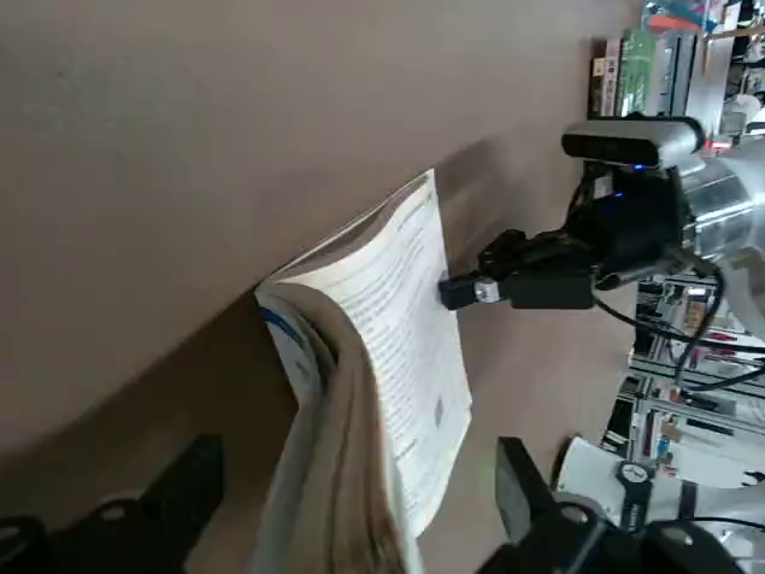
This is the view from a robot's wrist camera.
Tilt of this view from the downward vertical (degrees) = 54
